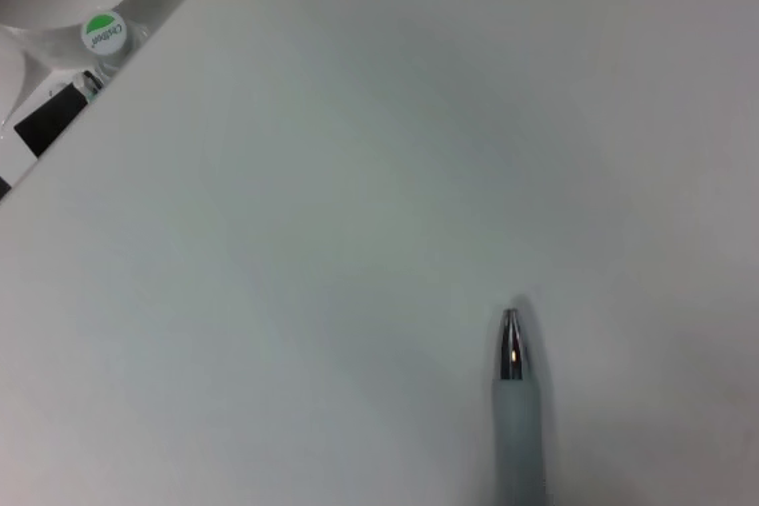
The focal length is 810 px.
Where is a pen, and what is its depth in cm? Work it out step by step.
Location: (520, 490)
Edge pixels: (495, 435), (540, 433)
Apparent span = sqrt((540 - 495)**2 + (435 - 433)**2) = 45 px
Physical span ~ 1.0 cm
Depth = focal length * physical span / apparent span = 810 * 1.0 / 45 = 18.0 cm
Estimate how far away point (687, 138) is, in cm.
19.5
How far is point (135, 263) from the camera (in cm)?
19.7
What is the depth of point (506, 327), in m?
0.19
